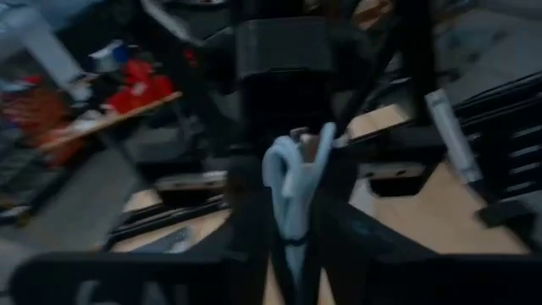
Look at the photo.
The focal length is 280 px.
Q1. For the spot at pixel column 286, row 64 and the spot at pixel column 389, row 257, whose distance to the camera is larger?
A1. It would be the spot at pixel column 286, row 64.

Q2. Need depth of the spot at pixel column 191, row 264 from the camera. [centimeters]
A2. Estimated at 3 cm.

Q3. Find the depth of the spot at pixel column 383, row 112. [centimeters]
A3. It's 64 cm away.

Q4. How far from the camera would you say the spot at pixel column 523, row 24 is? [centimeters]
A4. About 240 cm from the camera.

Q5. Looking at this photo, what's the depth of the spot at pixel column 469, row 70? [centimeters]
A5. It's about 217 cm away.

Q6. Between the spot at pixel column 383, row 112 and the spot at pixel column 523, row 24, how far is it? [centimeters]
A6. I get 284 cm.

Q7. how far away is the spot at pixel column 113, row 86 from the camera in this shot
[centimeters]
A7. Looks like 240 cm.

